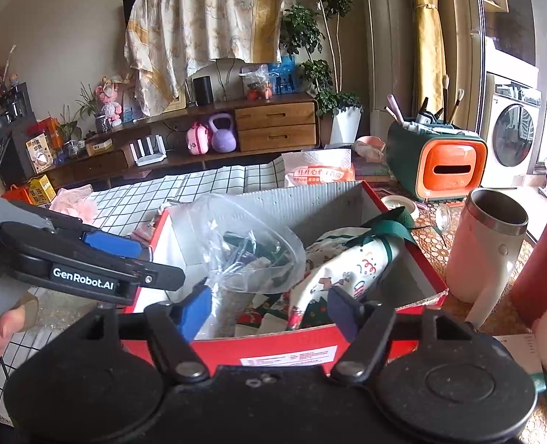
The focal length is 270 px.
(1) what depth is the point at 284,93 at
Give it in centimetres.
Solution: Approx. 182cm.
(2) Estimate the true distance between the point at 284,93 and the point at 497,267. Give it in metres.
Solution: Approx. 1.89m.
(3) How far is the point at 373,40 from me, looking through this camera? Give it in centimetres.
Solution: Approx. 136cm.
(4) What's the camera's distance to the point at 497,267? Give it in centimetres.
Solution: Approx. 21cm.
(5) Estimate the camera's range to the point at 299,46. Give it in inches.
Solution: Approx. 59in.
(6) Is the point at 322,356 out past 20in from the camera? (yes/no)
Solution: No.
